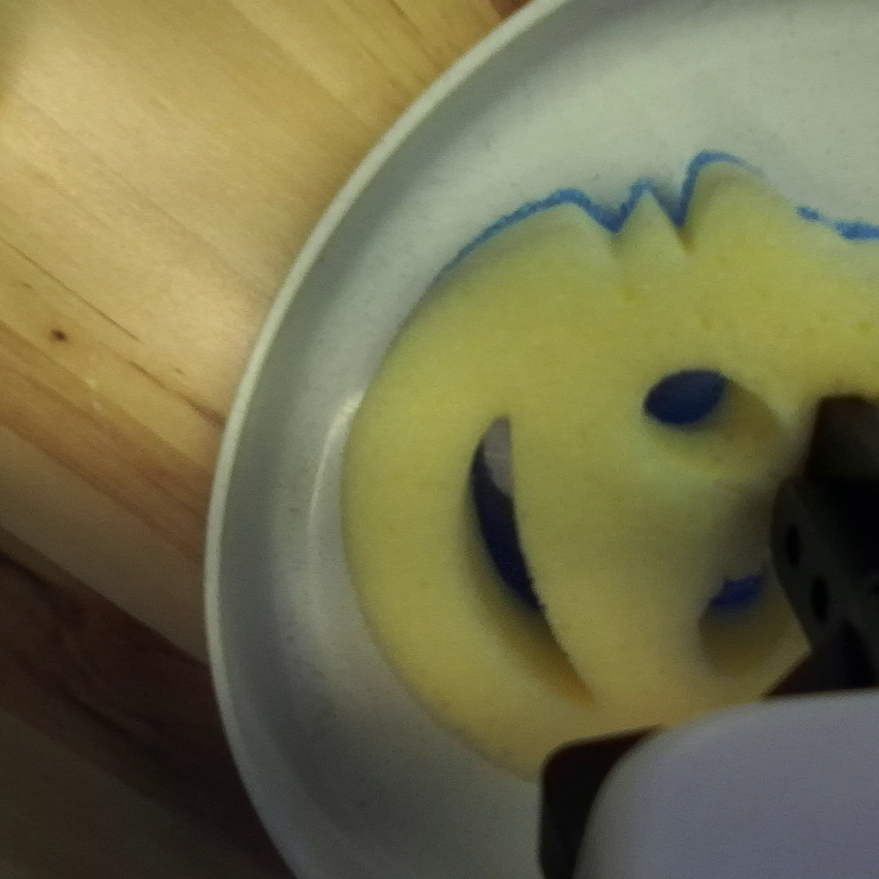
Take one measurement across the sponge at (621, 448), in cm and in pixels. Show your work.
Actual span ~ 10.3 cm
Endpoints: (469, 735), (764, 181)
Span in pixels = sqrt((764 - 469)**2 + (735 - 181)**2) = 628 px
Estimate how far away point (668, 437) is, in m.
0.159
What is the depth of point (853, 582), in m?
0.118
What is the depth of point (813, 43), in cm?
17.8
